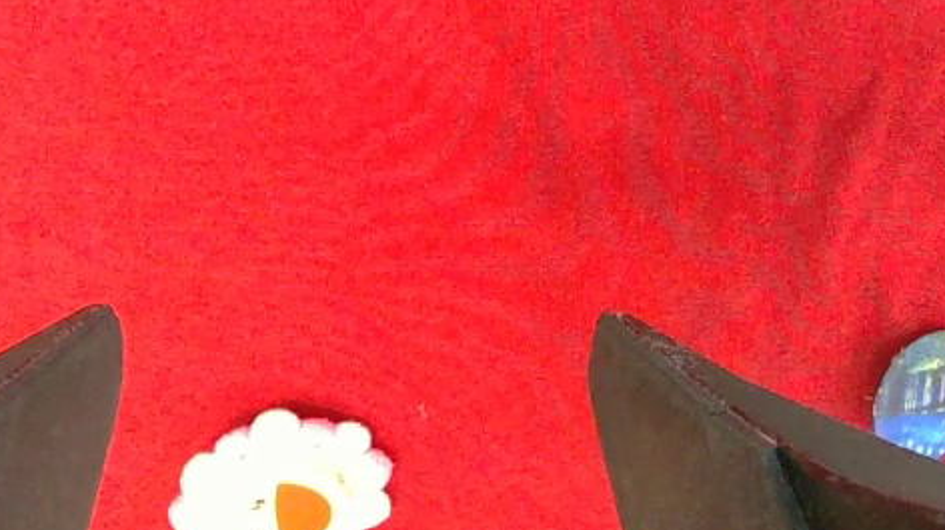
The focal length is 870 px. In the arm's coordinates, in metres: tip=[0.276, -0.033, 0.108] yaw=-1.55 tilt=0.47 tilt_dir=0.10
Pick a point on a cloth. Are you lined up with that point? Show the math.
Cloth: at (373, 55)
Where the gripper would land: (371, 149)
Gap right in the picture ≈ 0.001 m
Gap up in the picture ≈ 0.026 m
Picture right, in the arm's axes = (cos(yaw), sin(yaw)) = (cos(-1.55), sin(-1.55)) = (0.021, -1.000)
Picture up, in the arm's axes = (-sin(yaw), cos(yaw)) = (1.000, 0.021)
Move = gap right * picture right + gap up * picture up = 0.001 * (0.021, -1.000) + 0.026 * (1.000, 0.021) = (0.026, 0.000) m
Goal = tip + move = (0.276, -0.033) + (0.026, 0.000) = (0.302, -0.033) m
Distance to move = sqrt(0.026^2 + 0.000^2) = 0.026 m
Lined up (within 0.02 m)? 0.026 >= 0.02, so no
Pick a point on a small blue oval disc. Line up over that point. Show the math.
Small blue oval disc: at (927, 405)
Where the gripper would land: (371, 149)
Gap right in the picture ≈ 0.173 m
Gap up in the picture ≈ -0.082 m
Picture right, in the arm's axes = (cos(yaw), sin(yaw)) = (cos(-1.55), sin(-1.55)) = (0.021, -1.000)
Picture up, in the arm's axes = (-sin(yaw), cos(yaw)) = (1.000, 0.021)
Move = gap right * picture right + gap up * picture up = 0.173 * (0.021, -1.000) + (-0.082) * (1.000, 0.021) = (-0.078, -0.175) m
Goal = tip + move = (0.276, -0.033) + (-0.078, -0.175) = (0.198, -0.208) m
Distance to move = sqrt((-0.078)^2 + (-0.175)^2) = 0.192 m
Lined up before the move (within 0.02 m)? 0.192 >= 0.02, so no
